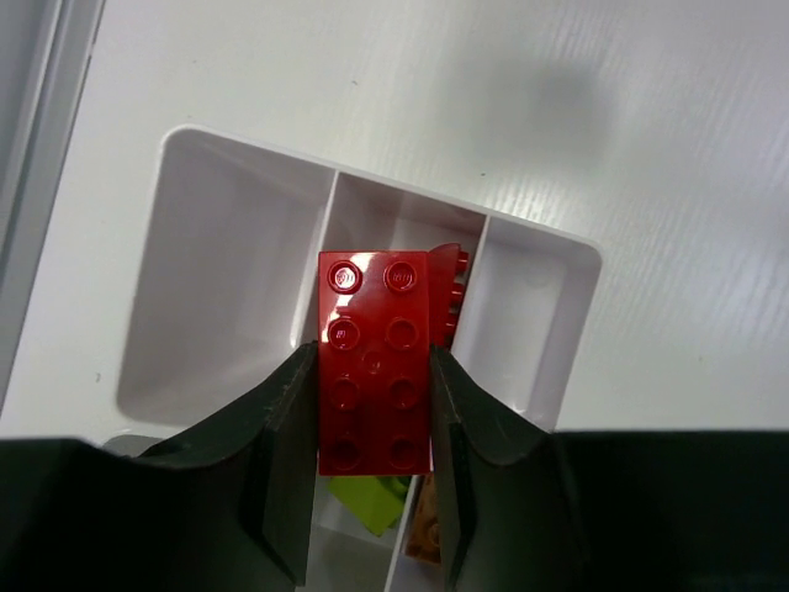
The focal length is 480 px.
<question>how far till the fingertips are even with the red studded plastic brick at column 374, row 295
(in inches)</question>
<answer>0.3</answer>
